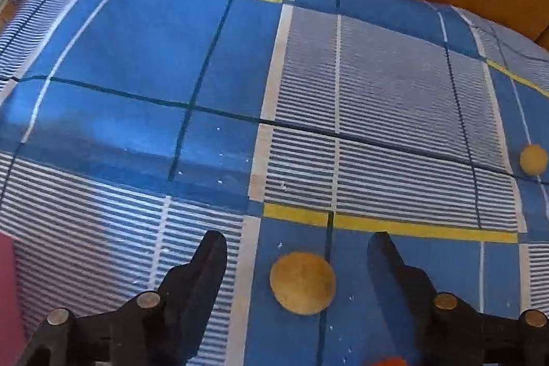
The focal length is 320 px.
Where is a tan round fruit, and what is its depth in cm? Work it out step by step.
Position in the image: (302, 283)
Edges: (269, 283), (336, 283)
Apparent size = 336 - 269 = 67 px
Physical size ≈ 2.7 cm
Distance from the camera = focal length × physical size / apparent size = 320 × 2.7 / 67 = 12.9 cm
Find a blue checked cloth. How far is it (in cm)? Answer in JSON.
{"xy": [195, 82], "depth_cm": 17.1}
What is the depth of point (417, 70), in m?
0.215
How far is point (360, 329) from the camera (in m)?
0.131
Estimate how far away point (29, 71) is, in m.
0.149
